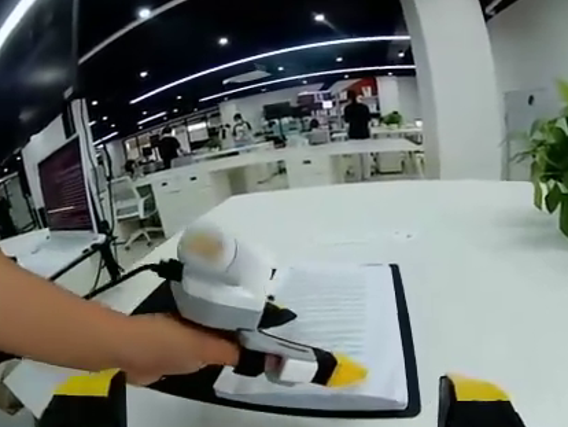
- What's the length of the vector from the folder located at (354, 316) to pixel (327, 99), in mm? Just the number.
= 5262
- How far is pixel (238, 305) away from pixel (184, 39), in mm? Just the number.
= 4872
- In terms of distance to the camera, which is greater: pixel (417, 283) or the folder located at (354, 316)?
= pixel (417, 283)
